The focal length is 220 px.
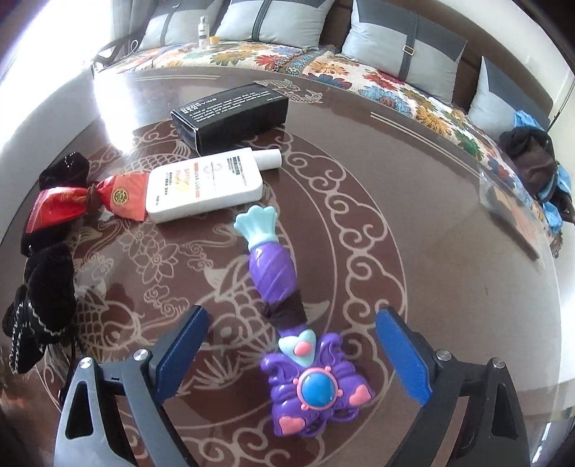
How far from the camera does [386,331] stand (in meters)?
0.10

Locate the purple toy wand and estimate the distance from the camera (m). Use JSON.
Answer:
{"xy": [283, 323], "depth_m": 0.101}

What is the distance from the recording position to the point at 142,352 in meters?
0.07

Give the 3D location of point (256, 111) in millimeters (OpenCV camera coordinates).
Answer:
(-31, -123, 173)

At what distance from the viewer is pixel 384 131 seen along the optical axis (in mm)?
244

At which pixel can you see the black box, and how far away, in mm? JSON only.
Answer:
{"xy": [230, 115], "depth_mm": 158}

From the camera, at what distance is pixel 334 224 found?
0.523ft

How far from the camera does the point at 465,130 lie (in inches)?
21.60

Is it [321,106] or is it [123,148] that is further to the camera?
[321,106]

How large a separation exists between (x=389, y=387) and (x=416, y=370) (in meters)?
0.06

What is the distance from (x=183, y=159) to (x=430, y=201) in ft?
0.80

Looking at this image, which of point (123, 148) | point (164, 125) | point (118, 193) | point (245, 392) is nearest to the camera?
point (245, 392)

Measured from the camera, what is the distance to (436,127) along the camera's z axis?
484 mm

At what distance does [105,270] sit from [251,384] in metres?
0.13

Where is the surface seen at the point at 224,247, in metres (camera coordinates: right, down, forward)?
(-0.043, 0.001, 0.139)

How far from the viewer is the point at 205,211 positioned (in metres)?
0.14

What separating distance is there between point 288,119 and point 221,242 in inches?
6.65

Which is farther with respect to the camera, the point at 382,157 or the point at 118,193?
the point at 382,157

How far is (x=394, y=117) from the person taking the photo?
0.906 feet
